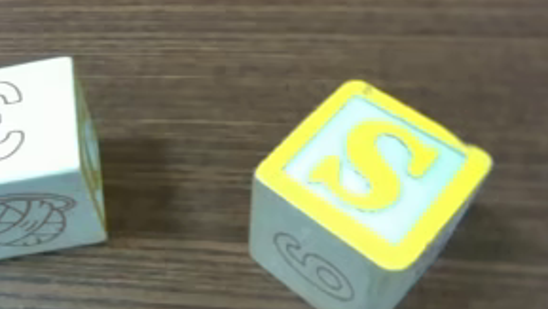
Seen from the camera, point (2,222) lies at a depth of 115 millimetres.
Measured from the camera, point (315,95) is 161 millimetres away.
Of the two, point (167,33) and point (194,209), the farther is point (167,33).
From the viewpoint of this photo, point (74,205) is 116 millimetres away.
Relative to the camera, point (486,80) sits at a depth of 167 millimetres.
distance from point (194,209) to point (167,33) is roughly 59 millimetres
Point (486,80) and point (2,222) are 121 millimetres apart.
